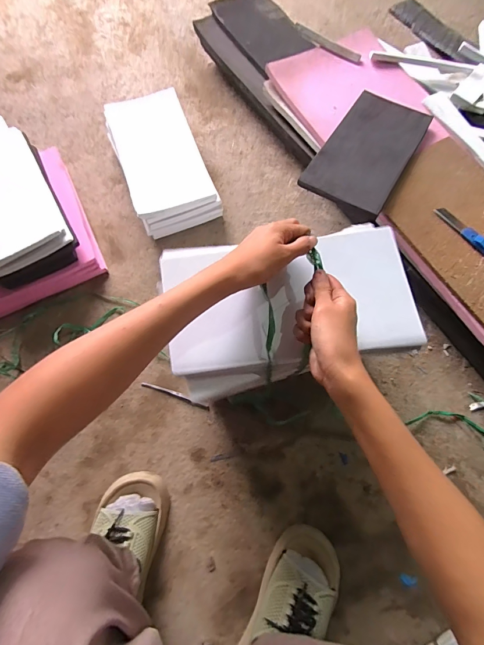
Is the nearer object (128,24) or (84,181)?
(84,181)

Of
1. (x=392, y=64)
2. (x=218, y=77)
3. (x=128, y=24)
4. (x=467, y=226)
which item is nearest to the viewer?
(x=467, y=226)

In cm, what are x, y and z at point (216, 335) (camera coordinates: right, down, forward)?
(-2.9, 1.5, 37.7)

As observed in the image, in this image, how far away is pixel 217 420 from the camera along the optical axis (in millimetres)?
576

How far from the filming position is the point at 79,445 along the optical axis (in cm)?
55.1

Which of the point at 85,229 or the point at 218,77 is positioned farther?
the point at 218,77

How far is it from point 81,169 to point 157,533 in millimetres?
741

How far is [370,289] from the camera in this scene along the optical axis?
1.292 feet

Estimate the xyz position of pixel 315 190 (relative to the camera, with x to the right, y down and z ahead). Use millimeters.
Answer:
(134, -239, 599)

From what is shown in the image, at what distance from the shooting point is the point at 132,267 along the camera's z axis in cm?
66.5

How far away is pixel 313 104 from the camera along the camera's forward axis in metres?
0.673

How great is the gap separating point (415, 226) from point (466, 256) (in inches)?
3.90

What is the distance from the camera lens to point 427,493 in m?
0.248

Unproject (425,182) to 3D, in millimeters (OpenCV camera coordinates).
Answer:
(346, -264, 621)

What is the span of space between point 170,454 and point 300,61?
0.832m

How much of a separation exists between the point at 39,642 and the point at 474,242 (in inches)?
28.18

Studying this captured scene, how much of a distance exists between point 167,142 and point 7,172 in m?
0.290

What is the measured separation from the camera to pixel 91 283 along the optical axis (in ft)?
2.126

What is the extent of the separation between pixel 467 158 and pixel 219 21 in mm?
645

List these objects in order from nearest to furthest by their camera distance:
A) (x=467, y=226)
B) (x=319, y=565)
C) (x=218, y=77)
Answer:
(x=319, y=565) → (x=467, y=226) → (x=218, y=77)

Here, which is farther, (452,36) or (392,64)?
(452,36)

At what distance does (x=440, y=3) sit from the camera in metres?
0.897

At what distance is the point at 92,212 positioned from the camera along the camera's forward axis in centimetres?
70.2
